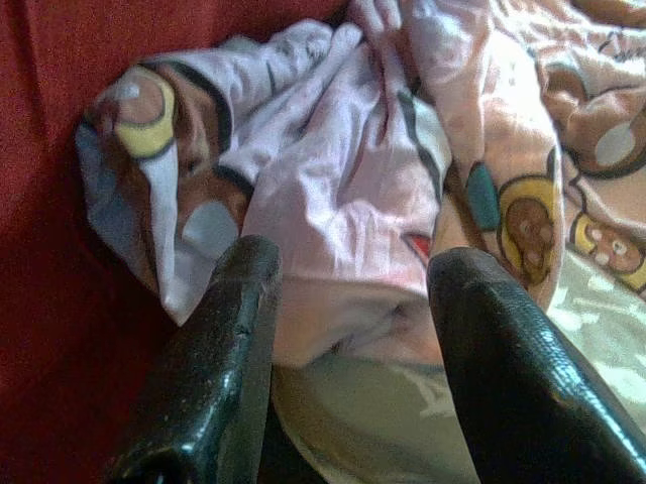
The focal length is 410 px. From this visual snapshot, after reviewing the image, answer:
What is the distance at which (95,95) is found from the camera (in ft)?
0.653

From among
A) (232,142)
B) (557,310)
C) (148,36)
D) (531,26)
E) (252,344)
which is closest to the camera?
(252,344)

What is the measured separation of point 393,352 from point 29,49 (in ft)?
0.785

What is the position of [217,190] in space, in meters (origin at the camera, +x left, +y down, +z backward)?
(0.065, -0.033, -0.251)

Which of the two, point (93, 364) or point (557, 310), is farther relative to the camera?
point (557, 310)

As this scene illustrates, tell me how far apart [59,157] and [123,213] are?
4.9 cm

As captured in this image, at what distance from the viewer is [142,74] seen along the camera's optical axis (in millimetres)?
210

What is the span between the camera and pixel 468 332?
0.250 feet

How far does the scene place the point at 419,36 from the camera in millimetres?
333

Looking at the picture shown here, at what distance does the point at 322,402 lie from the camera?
0.949 feet

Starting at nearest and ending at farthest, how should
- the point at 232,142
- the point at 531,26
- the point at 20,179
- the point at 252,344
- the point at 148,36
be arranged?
1. the point at 252,344
2. the point at 20,179
3. the point at 148,36
4. the point at 232,142
5. the point at 531,26

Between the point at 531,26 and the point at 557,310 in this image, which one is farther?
the point at 531,26

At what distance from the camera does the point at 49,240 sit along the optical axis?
0.677 ft

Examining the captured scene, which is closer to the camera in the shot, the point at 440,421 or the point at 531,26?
the point at 440,421

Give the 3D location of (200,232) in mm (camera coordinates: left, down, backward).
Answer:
(74, -7, -248)

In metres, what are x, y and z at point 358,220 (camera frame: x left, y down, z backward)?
(-0.022, -0.014, -0.246)

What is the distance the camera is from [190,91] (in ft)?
0.763

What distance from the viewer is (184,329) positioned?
66mm

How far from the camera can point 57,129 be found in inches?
7.16

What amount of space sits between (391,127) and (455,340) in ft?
0.755

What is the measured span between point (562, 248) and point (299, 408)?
0.727 feet

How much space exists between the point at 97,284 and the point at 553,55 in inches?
19.65

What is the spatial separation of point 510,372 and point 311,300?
0.167m
